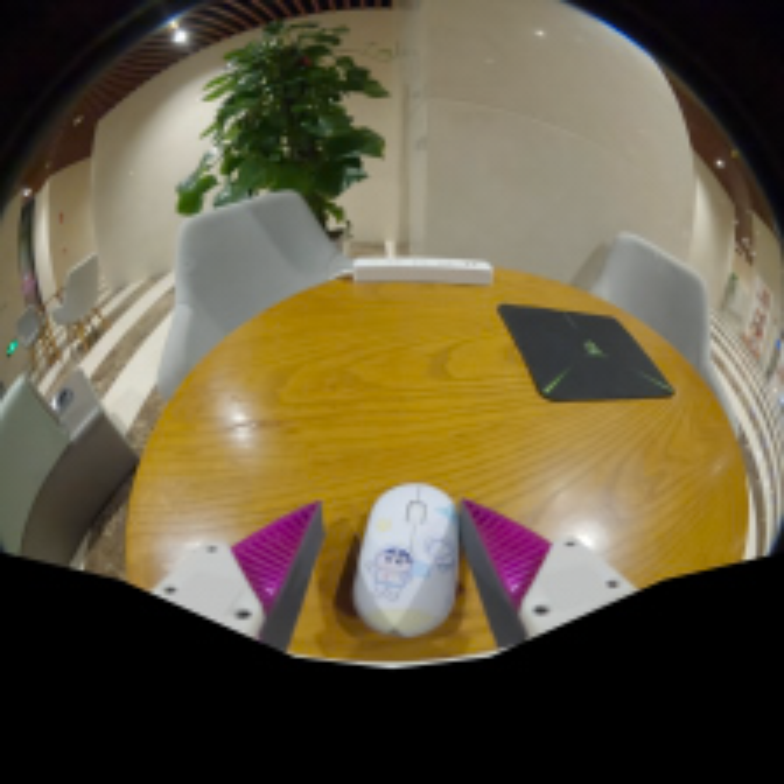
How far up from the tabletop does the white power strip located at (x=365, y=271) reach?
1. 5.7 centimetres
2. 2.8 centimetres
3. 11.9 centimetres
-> 2
